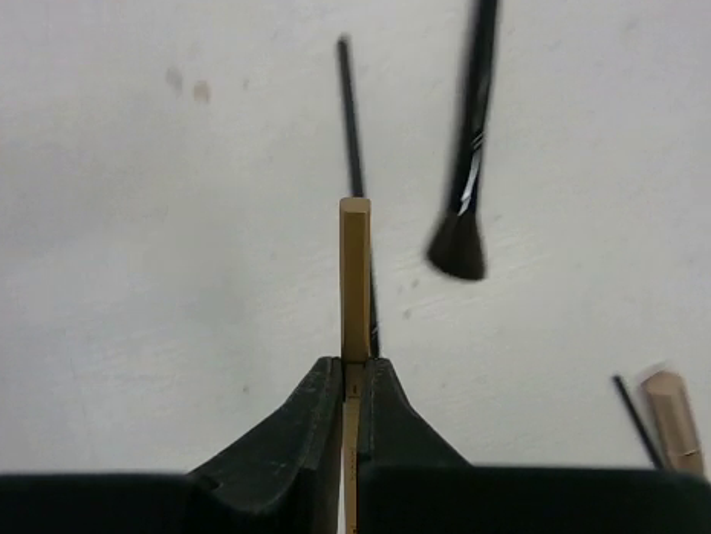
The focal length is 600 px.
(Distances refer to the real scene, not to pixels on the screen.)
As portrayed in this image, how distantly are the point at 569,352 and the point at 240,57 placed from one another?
0.761 ft

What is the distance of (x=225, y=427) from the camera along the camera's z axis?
29.0 cm

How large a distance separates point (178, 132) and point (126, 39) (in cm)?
4.1

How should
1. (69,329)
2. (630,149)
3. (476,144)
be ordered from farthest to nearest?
(630,149), (476,144), (69,329)

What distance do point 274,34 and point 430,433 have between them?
0.219 metres

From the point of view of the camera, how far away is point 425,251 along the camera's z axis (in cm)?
30.1

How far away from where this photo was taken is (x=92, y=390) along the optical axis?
27.1 cm

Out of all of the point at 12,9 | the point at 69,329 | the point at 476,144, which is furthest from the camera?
the point at 476,144

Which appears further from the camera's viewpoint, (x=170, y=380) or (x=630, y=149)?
(x=630, y=149)

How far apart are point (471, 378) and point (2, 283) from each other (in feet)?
0.751

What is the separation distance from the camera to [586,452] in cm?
35.1

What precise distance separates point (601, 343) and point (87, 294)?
273mm

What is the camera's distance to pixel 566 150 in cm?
31.2

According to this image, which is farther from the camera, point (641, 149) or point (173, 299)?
point (641, 149)

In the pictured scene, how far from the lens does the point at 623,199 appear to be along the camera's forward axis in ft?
1.071

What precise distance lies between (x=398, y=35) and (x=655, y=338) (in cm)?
23.0

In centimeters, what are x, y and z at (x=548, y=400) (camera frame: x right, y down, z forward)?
(11.1, 7.7, 33.7)

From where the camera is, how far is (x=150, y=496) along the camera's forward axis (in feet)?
0.111

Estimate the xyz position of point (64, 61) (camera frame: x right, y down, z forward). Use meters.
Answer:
(-0.116, -0.082, 0.246)

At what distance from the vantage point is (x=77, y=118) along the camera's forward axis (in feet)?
0.824

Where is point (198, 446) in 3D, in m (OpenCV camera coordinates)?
(-0.077, 0.087, 0.288)

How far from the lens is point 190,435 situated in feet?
0.941

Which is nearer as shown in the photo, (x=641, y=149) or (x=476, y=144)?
(x=476, y=144)
